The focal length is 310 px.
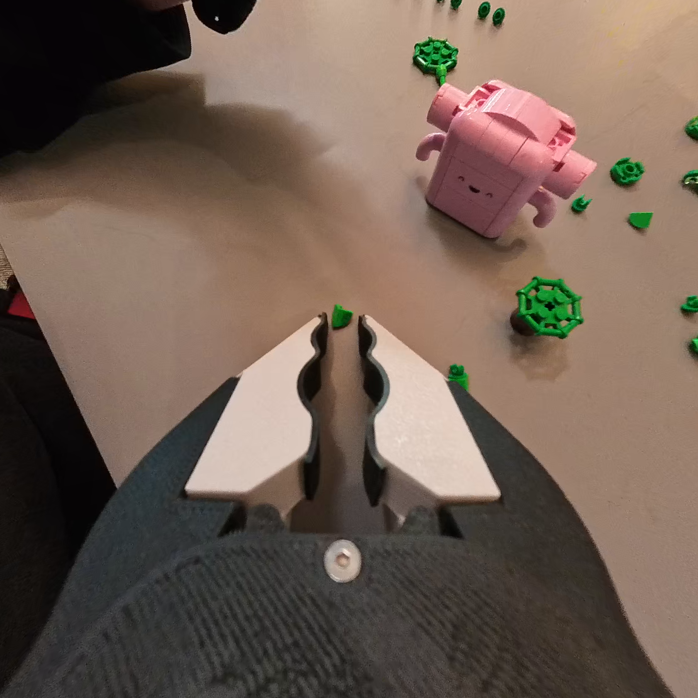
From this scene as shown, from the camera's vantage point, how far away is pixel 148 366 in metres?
0.15

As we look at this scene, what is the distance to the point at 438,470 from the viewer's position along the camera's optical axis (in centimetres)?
6.9

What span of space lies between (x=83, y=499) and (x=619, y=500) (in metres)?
0.23

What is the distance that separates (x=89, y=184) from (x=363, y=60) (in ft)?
0.61

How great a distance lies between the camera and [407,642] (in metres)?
0.04

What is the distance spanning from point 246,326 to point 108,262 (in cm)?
8.3

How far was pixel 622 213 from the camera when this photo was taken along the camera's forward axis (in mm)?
176

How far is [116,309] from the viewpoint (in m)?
0.16

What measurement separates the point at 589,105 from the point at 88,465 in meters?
0.34

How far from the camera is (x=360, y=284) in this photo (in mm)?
162

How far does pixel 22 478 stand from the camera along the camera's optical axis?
122 mm

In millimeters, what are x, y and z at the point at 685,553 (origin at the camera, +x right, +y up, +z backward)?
(141, -85, -133)

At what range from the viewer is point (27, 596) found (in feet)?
0.35

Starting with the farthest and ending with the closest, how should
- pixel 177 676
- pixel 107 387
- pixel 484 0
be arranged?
pixel 484 0 → pixel 107 387 → pixel 177 676

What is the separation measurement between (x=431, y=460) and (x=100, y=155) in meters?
0.24

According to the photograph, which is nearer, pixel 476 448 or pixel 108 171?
pixel 476 448

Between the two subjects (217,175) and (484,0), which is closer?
(217,175)

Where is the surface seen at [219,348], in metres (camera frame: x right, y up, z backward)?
(-0.064, 0.000, -0.152)

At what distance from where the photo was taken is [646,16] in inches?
8.55

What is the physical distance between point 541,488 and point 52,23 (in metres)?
0.26

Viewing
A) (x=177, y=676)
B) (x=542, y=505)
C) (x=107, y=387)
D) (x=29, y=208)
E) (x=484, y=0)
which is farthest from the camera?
(x=484, y=0)

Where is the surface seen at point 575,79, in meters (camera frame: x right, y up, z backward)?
(0.146, 0.175, -0.201)

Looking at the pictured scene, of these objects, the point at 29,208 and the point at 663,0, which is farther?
the point at 663,0
